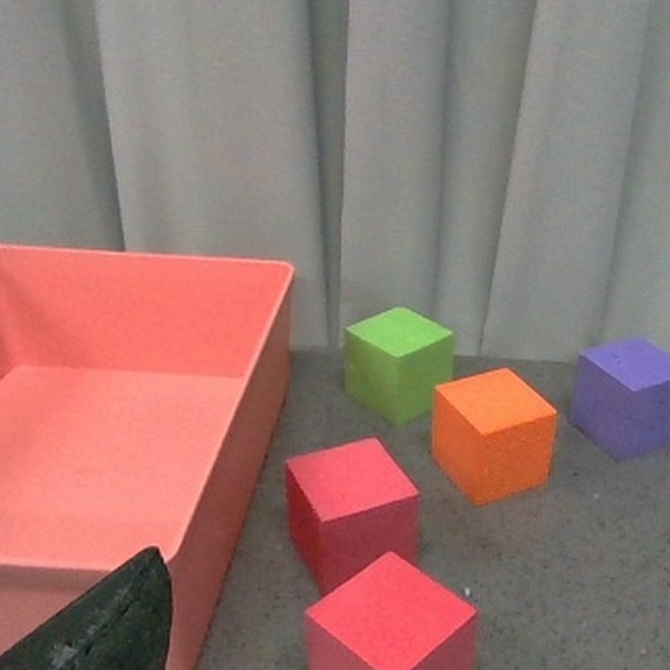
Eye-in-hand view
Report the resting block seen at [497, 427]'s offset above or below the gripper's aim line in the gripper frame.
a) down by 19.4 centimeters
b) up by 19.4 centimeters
a
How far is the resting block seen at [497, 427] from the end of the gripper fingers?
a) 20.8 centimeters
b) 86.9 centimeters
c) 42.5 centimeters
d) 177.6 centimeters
c
